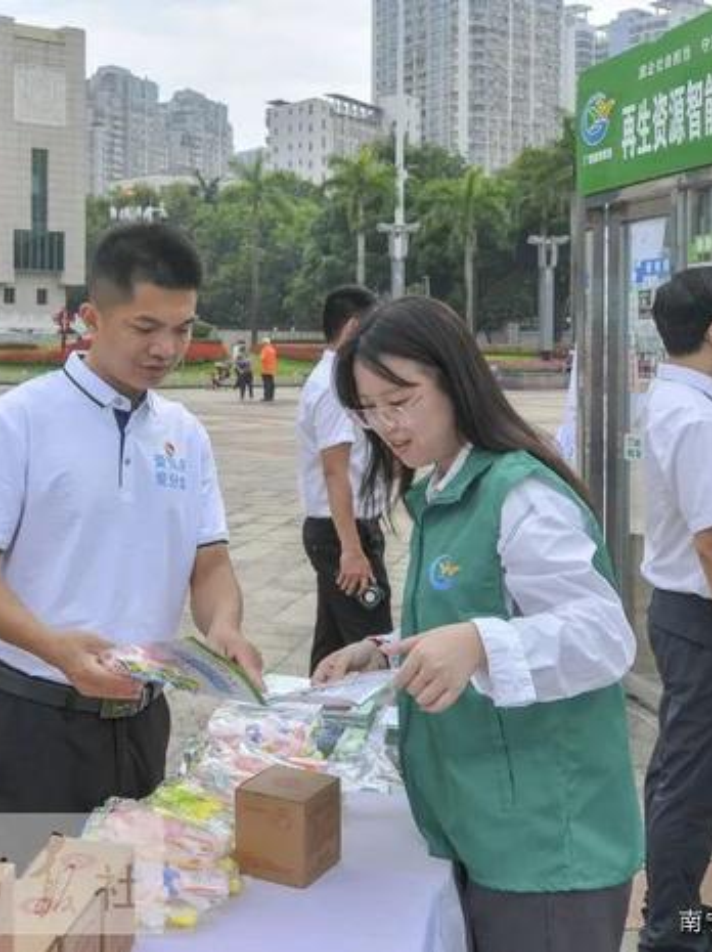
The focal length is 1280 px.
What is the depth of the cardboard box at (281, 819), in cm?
188.2
